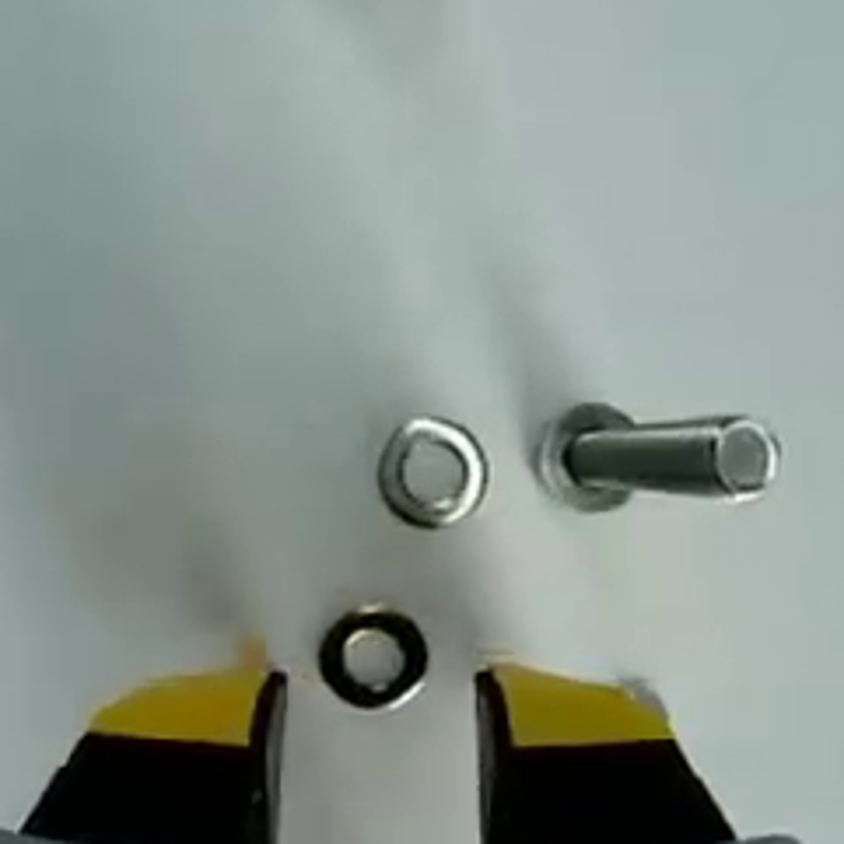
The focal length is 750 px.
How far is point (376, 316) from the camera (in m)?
0.131
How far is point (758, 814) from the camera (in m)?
0.117
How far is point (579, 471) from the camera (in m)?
0.116
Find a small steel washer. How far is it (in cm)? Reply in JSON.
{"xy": [422, 436], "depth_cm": 12.7}
